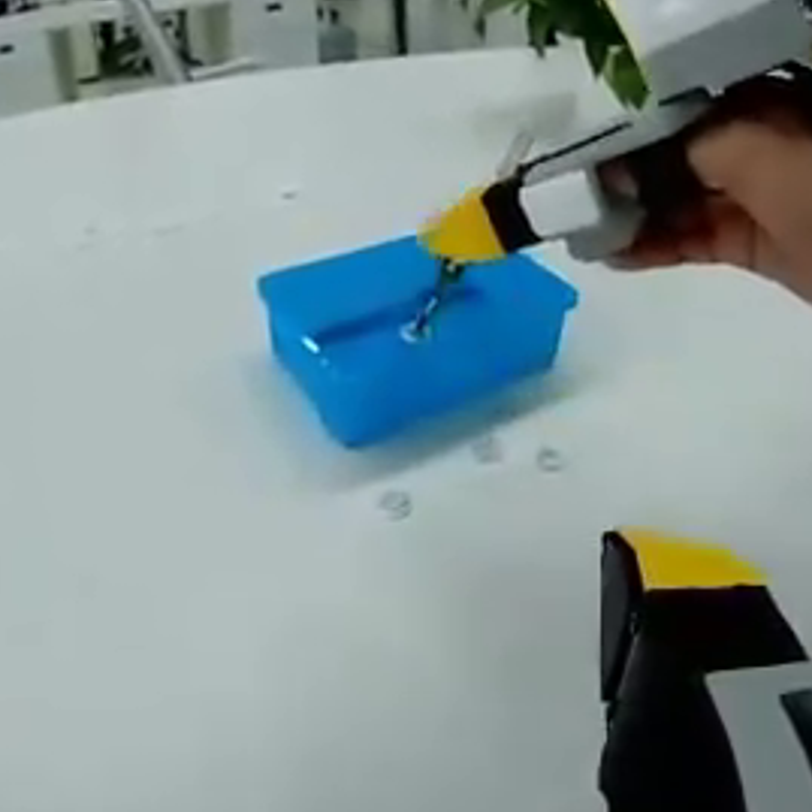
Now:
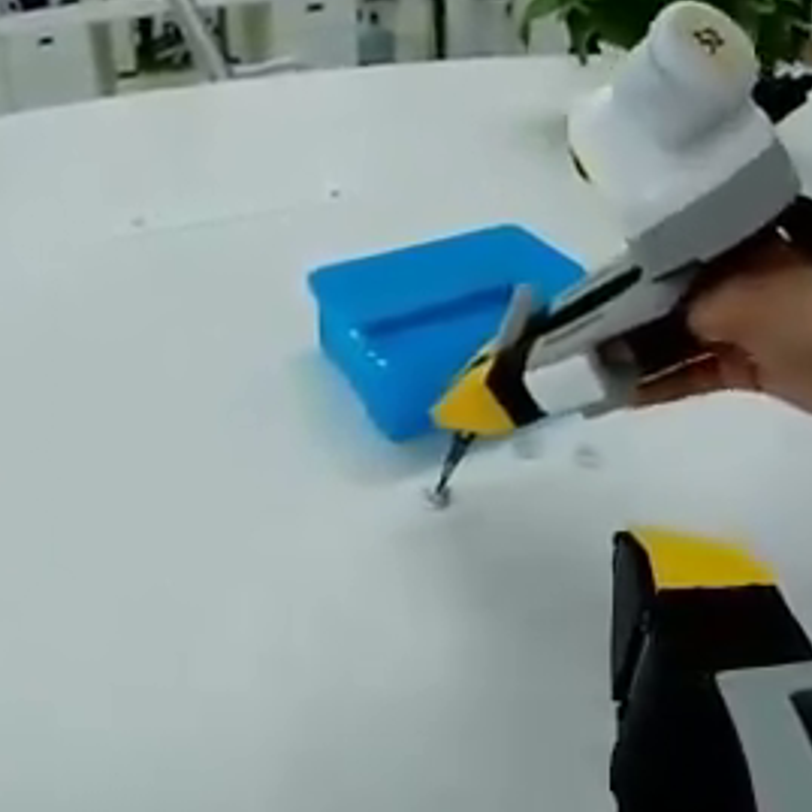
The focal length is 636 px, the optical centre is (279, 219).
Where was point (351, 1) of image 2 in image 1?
[311, 0]
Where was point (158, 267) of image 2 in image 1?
[115, 276]
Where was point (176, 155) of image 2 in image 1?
[134, 161]
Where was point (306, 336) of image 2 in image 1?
[259, 344]
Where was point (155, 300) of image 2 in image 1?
[112, 309]
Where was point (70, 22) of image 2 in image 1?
[30, 29]
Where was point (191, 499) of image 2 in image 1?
[150, 511]
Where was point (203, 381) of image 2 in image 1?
[161, 391]
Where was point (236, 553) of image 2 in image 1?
[197, 565]
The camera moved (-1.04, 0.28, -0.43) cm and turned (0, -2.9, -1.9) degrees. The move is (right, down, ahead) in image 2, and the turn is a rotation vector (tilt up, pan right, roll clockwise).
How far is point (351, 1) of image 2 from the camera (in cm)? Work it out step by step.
In image 1: (311, 0)
Lens distortion: too large to triangulate
Depth by eye ≈ 275.7 cm
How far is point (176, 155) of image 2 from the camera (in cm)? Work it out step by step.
In image 1: (134, 161)
Lens distortion: small
With the camera's turn undone = (134, 161) rotated by (0, 2.9, 1.9) degrees = (169, 157)
Parallax in x = 169 - 176 = -7 px, too small to triangulate
Depth by eye ≈ 79.8 cm
